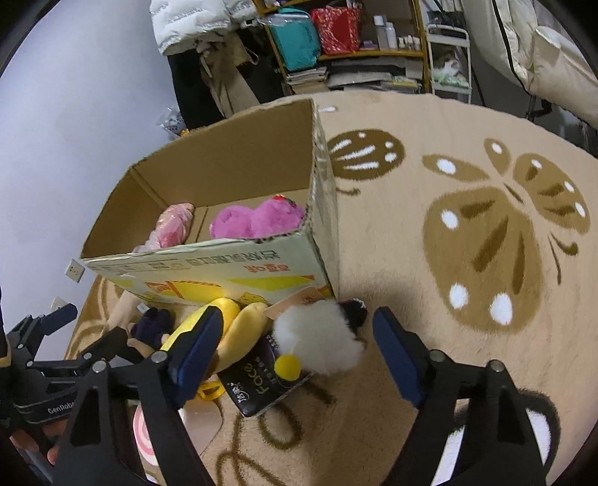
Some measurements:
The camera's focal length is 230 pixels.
Q: Camera-to-point at <330, 444> range?
A: 4.8 in
Q: whats closer to the camera the point at <192, 71> or the rug near <430, 123>
A: the rug near <430, 123>
Q: Figure out whether the white plush near <321, 337> or the point at <288, 201> is nearer the camera.
A: the white plush near <321, 337>
Q: Report the point-to-point distance between the point at <375, 376> and the white plush near <321, 337>.
A: 2.4 in
Q: Compute the depth of the black pack near <262, 378> in camera coordinates.
A: 5.8 in
Q: the depth at the point at <375, 376>?
A: 5.7 in
Q: I want to know how far the point at <431, 295> is from the camera.
A: 6.4 in
